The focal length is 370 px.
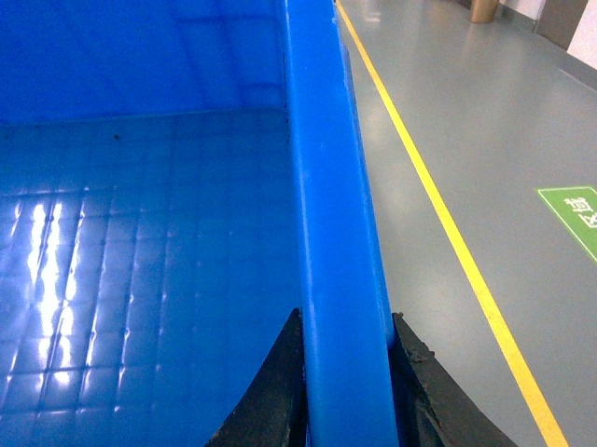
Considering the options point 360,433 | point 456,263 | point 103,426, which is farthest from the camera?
point 456,263

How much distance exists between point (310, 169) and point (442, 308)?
1.344 meters

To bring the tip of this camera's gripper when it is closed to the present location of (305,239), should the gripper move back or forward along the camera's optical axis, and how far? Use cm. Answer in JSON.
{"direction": "back", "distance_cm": 2.3}

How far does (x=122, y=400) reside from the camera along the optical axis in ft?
0.693

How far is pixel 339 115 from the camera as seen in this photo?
0.091 metres

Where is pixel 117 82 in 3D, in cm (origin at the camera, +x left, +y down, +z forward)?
(13.1, -10.4, 25.8)

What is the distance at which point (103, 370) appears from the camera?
0.717ft

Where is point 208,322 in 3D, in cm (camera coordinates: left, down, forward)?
(5.9, 5.6, 22.7)

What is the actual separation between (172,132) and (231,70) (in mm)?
63

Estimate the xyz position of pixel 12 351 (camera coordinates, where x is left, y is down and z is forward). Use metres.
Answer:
(0.177, 0.073, 0.225)

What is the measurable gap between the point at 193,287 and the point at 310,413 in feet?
0.598

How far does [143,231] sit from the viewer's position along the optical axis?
0.252 meters

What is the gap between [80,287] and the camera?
0.240m

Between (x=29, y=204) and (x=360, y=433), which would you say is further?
(x=29, y=204)

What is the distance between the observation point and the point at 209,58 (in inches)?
10.04

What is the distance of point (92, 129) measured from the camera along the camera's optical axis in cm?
27.6

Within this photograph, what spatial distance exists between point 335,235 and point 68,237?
0.242m

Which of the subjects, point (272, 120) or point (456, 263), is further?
point (456, 263)

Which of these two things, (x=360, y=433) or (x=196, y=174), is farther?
(x=196, y=174)

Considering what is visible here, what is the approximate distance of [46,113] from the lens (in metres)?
0.281

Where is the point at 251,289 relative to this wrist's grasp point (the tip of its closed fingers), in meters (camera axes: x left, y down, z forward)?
(0.043, 0.014, 0.133)

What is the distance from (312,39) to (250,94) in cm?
17.9

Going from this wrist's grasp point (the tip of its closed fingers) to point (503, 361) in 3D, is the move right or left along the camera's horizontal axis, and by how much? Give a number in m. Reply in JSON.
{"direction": "right", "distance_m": 0.616}

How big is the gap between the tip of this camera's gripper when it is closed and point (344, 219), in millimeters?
33

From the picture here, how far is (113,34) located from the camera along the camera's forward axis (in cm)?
24.4

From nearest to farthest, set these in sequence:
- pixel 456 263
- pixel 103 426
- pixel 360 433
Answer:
1. pixel 360 433
2. pixel 103 426
3. pixel 456 263

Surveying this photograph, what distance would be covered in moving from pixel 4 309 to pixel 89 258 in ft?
0.190
